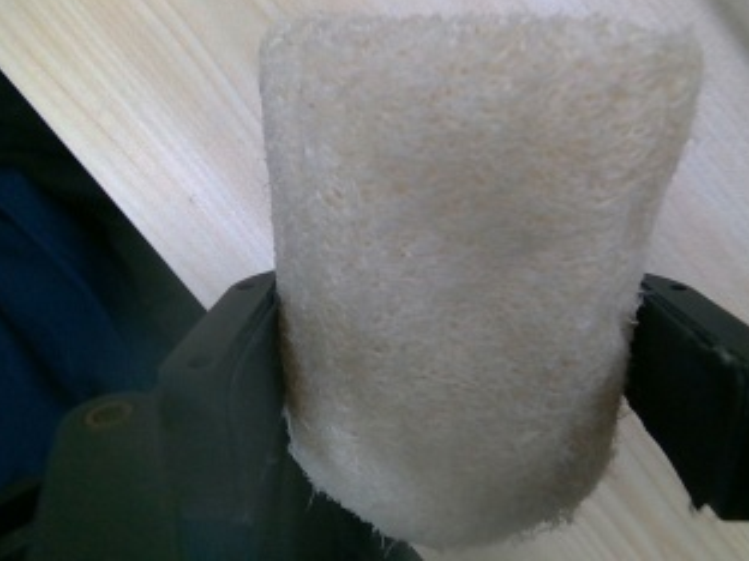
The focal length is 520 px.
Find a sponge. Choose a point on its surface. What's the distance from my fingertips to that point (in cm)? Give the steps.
Where the fingertips would meet: pixel (448, 313), depth ≈ 11.2 cm
Sponge: pixel (464, 262), depth ≈ 6.5 cm
Ahead = object depth − fingertip depth = 6.5 − 11.2 = -4.7 cm
Right of the fingertips ≈ -0.2 cm
Down from the fingertips ≈ -1.0 cm
Straight-line distance = √(ahead² + right² + down²) = √((-4.7)² + (-0.2)² + (-1.0)²) = 4.8 cm
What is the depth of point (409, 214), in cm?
6.4
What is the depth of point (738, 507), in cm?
7.2
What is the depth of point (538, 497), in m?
0.081
